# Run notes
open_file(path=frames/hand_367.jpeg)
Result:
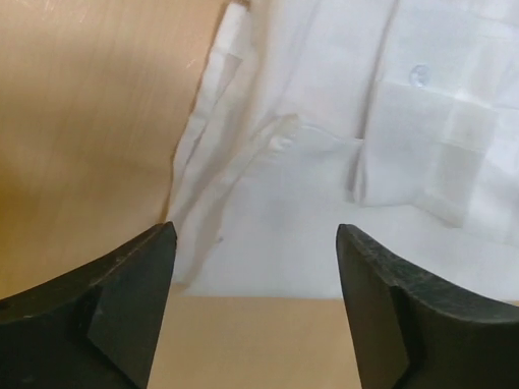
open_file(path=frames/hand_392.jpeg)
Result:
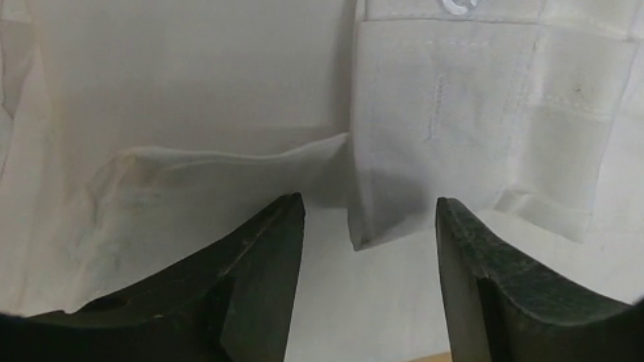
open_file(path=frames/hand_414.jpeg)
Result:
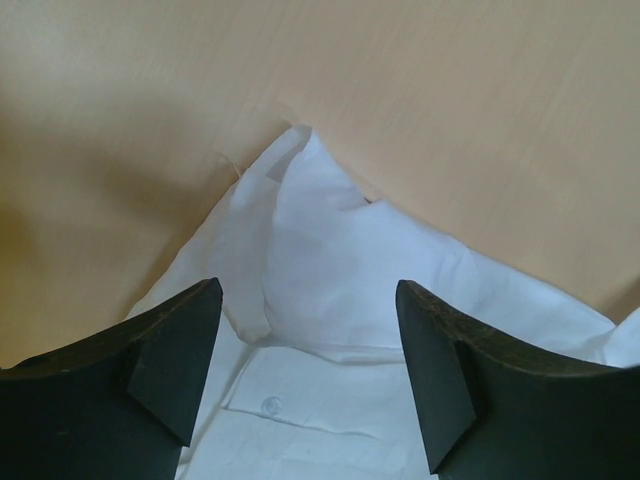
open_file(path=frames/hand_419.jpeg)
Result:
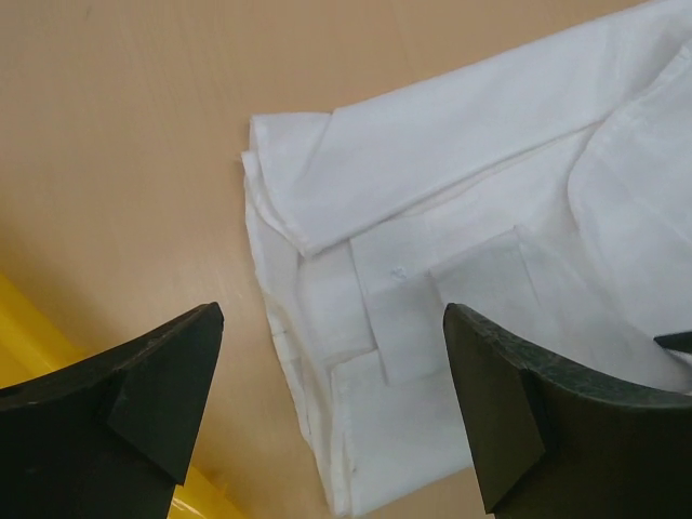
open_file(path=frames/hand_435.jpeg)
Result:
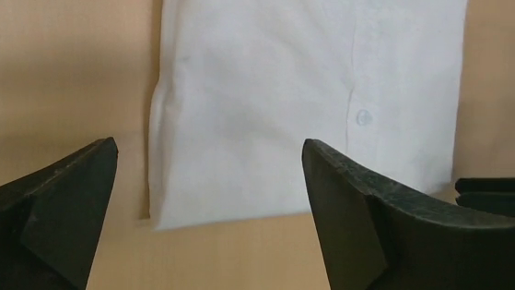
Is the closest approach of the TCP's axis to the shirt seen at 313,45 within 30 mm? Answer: no
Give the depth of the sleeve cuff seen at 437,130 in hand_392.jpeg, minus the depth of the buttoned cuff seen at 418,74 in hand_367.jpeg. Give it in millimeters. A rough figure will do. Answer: -88 mm
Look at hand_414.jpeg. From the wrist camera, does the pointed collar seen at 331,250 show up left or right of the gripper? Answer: right
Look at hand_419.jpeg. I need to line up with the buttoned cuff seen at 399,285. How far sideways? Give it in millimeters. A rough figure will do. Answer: right by 41 mm
